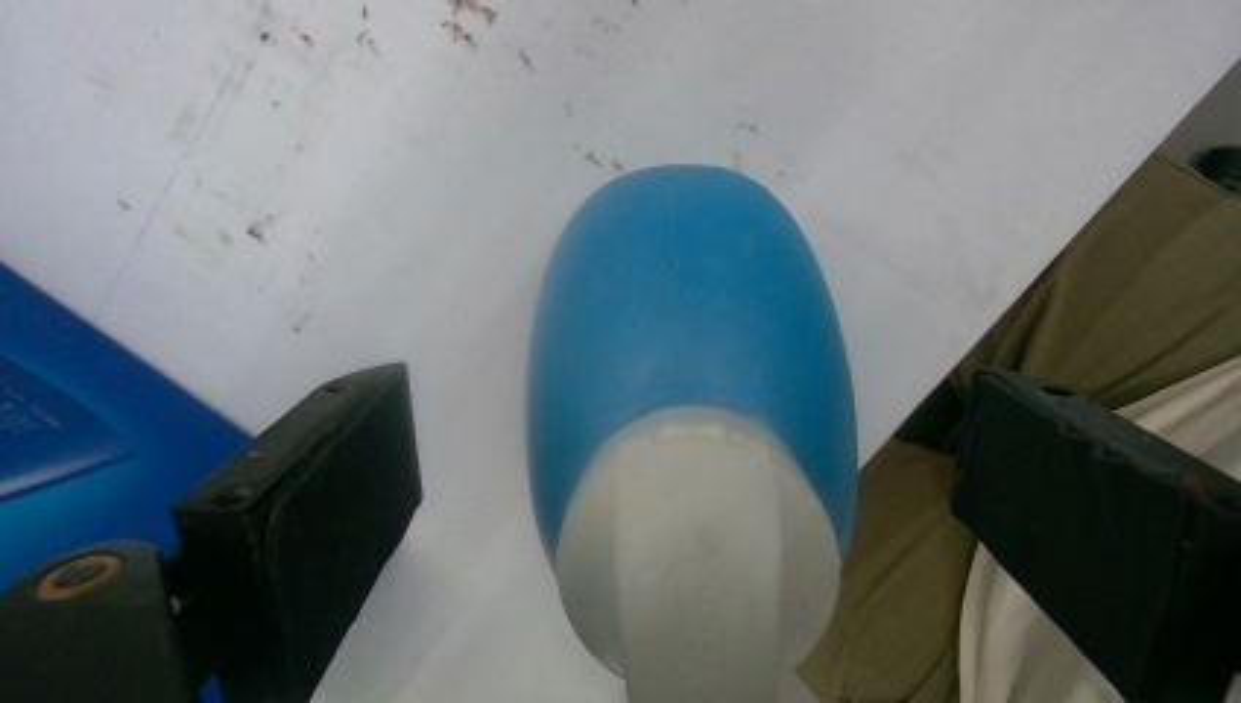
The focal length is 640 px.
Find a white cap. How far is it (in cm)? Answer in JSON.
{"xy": [695, 549], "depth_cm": 6.4}
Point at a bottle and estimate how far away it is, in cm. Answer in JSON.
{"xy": [692, 434], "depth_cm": 7.2}
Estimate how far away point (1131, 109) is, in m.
0.23
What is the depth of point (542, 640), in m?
0.29
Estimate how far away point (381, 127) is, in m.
0.25
